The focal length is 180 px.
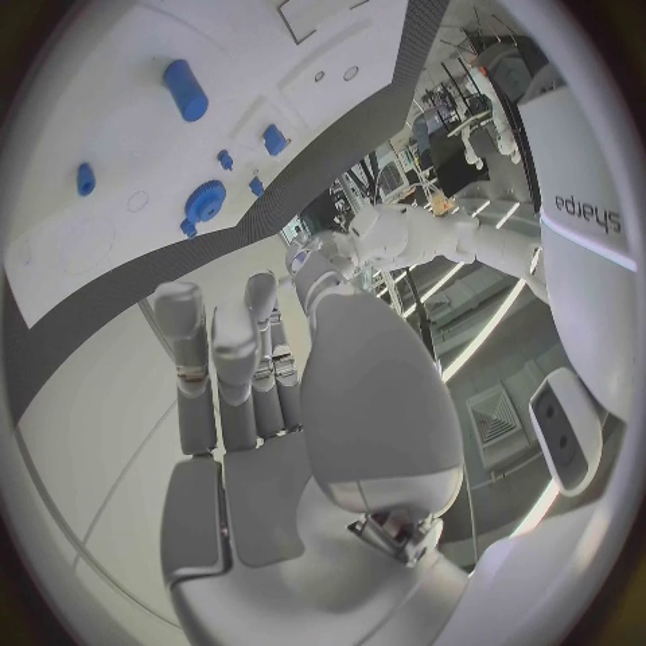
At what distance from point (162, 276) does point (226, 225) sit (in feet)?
0.521

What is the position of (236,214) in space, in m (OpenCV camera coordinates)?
(-0.168, -0.182, 0.333)

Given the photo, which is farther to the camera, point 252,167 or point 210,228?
point 210,228

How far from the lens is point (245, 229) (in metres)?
0.457

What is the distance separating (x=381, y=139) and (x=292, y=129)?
429 mm

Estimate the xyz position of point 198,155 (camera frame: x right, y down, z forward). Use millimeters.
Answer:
(-122, -139, 133)

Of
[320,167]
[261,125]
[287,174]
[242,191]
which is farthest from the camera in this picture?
[320,167]

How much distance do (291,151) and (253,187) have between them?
0.082 m

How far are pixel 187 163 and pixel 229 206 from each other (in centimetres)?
15.8

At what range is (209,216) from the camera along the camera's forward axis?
216mm

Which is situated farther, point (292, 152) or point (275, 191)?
point (275, 191)

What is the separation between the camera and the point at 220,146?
14.6 cm

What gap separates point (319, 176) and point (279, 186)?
18.2 cm

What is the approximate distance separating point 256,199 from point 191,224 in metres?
0.168

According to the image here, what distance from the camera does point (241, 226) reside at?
0.418 meters

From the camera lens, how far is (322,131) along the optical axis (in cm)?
24.9

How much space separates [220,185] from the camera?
19.7 centimetres

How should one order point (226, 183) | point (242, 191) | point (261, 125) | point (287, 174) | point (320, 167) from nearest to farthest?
point (261, 125), point (226, 183), point (242, 191), point (287, 174), point (320, 167)

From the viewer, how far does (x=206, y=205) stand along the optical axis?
0.195 m

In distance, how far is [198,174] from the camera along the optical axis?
15.7 cm

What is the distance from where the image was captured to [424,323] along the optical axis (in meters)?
0.701

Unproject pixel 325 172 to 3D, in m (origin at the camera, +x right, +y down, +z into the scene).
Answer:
(0.025, -0.365, 0.480)

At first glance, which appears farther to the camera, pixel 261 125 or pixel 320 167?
pixel 320 167
